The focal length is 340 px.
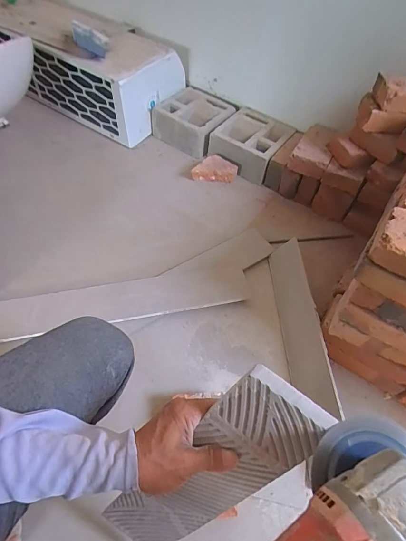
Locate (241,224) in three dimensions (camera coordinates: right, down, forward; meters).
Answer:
(0.105, -0.127, 0.924)

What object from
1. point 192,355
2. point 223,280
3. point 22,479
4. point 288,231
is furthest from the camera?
point 288,231

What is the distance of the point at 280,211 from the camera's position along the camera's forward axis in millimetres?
984

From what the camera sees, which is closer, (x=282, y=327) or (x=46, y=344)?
(x=46, y=344)

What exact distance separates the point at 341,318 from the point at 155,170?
718 millimetres

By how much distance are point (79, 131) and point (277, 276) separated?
790 millimetres

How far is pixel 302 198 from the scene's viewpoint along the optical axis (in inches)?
39.78

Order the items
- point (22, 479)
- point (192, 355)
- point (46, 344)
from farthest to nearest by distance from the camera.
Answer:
point (192, 355) > point (46, 344) > point (22, 479)

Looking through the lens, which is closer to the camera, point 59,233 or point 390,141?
point 390,141

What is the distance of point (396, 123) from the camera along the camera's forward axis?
789 mm

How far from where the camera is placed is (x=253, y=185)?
1.041 m

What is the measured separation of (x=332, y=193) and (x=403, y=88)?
278 mm

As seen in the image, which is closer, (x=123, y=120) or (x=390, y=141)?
(x=390, y=141)

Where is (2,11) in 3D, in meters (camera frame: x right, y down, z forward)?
(-0.577, -0.745, 0.967)

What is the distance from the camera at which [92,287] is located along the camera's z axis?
75.9 cm

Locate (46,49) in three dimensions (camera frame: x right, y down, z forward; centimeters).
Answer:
(-43.4, -61.4, 93.5)

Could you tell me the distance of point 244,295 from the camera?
0.788 m

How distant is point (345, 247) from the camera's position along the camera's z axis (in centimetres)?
90.0

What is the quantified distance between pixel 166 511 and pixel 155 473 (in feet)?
0.543

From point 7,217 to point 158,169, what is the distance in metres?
0.453

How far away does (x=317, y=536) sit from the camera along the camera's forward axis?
0.212m

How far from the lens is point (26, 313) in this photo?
714mm

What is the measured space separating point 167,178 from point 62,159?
0.340 metres
